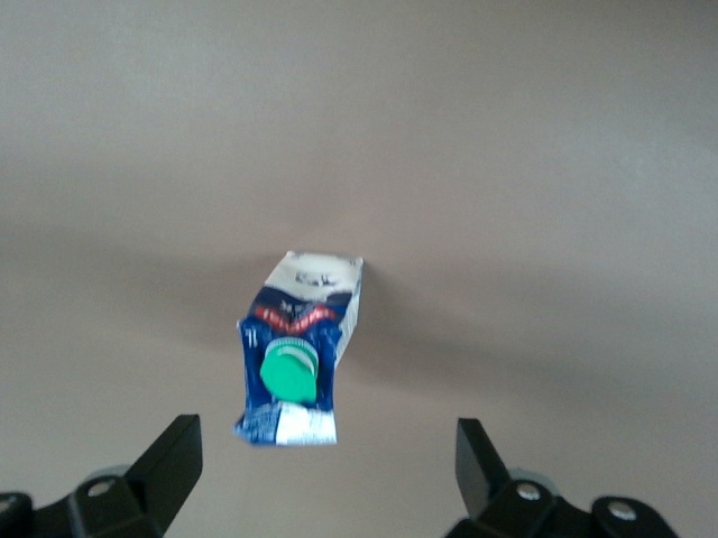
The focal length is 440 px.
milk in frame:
yes
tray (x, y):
not found
